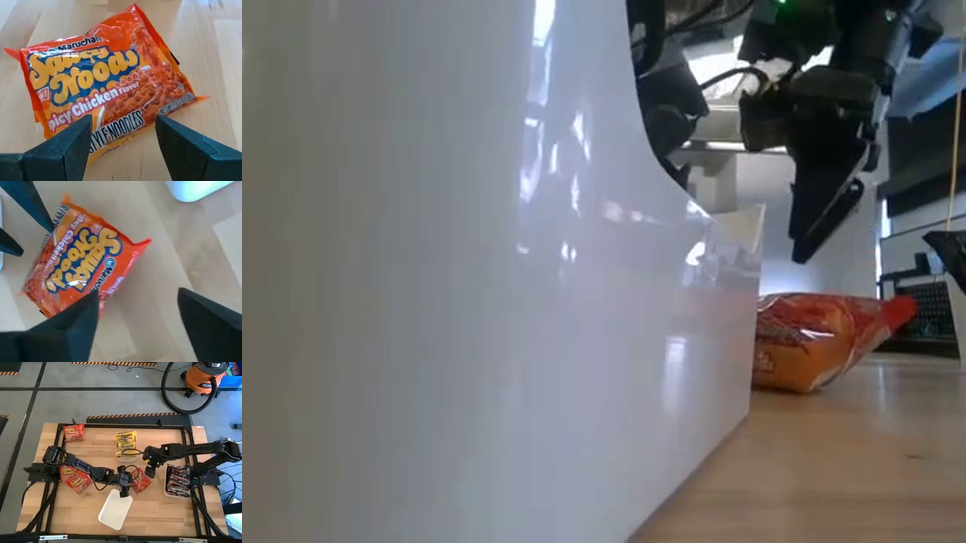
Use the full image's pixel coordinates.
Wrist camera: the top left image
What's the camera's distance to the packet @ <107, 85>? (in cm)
around 12.6 cm
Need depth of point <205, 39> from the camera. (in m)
around 0.211 m
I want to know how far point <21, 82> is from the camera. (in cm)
around 18.2 cm
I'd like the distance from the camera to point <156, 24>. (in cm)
around 22.2 cm
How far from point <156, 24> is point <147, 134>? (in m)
around 0.147 m
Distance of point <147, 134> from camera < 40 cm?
yep
